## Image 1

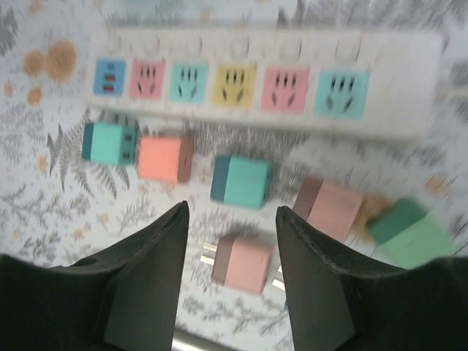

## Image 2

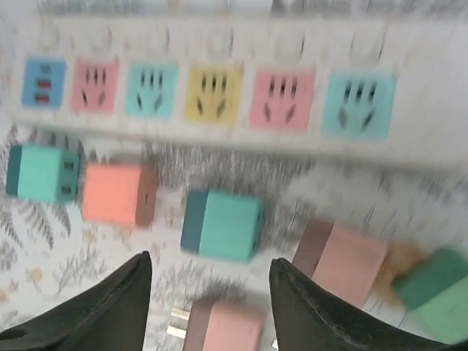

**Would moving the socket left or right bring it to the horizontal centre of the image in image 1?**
left

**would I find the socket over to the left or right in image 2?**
right

